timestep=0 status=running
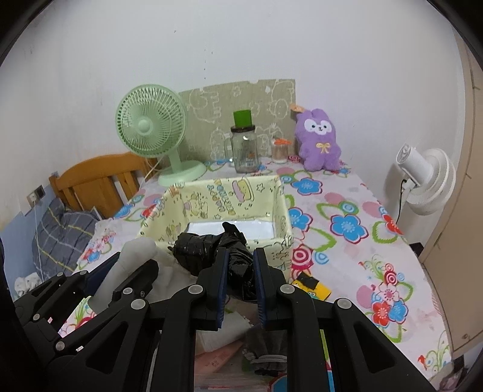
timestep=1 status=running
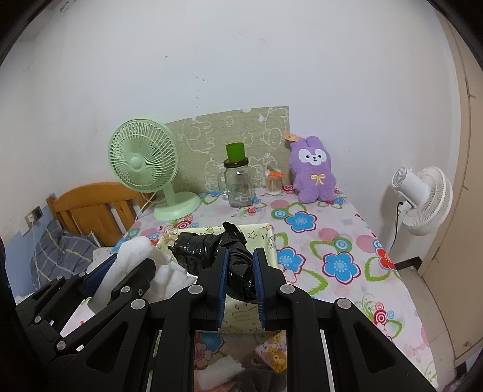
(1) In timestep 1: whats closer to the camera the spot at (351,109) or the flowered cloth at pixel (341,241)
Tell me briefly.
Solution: The flowered cloth at pixel (341,241) is closer to the camera.
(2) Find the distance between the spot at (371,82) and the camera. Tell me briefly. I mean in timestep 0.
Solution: About 441 mm from the camera.
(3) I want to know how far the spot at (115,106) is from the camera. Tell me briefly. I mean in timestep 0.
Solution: The camera is 564 mm from the spot at (115,106).
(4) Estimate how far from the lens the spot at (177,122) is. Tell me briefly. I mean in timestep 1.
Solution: About 581 mm.
